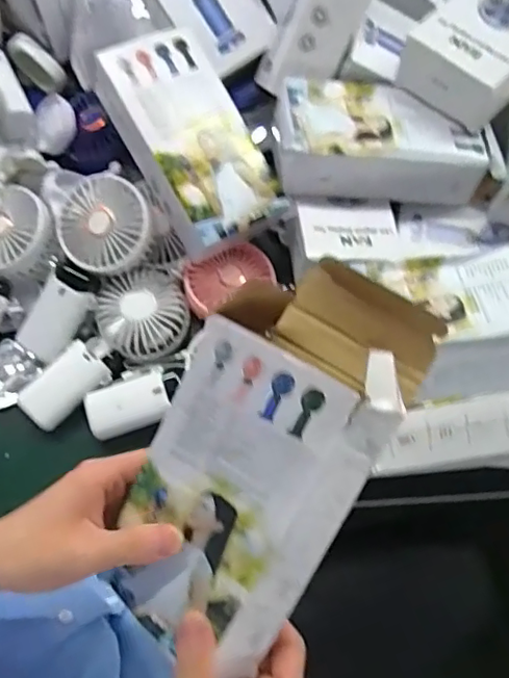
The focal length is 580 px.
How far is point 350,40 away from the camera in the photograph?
1.884 feet

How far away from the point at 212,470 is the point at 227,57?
1.583 ft

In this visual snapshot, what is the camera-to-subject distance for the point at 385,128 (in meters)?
0.549

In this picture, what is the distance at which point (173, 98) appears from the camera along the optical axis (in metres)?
0.550

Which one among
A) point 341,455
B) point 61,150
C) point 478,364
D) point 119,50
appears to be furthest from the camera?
point 61,150

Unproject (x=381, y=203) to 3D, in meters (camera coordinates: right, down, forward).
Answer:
(0.125, -0.132, 0.575)

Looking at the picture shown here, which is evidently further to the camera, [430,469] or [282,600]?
[430,469]

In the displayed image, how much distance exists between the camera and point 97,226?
1.802 ft

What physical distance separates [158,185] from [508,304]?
0.329 metres

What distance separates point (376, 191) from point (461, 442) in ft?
0.827

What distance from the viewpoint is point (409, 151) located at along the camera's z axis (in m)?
0.539

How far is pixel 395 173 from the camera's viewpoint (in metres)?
0.548

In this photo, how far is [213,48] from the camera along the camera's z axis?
0.637 metres

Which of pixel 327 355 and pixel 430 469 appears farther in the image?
pixel 430 469

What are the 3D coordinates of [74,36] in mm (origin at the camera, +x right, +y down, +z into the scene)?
(-190, -319, 644)

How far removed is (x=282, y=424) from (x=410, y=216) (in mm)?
336

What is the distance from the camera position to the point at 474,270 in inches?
19.77

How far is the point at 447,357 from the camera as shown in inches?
18.37

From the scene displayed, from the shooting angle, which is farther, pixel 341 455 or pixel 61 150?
pixel 61 150

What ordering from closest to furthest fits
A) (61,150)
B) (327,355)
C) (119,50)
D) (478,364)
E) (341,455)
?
(341,455)
(327,355)
(478,364)
(119,50)
(61,150)

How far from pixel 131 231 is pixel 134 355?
0.118 m

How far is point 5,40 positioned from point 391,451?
60.1 centimetres

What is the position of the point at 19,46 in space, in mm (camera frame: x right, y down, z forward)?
(-245, -305, 637)
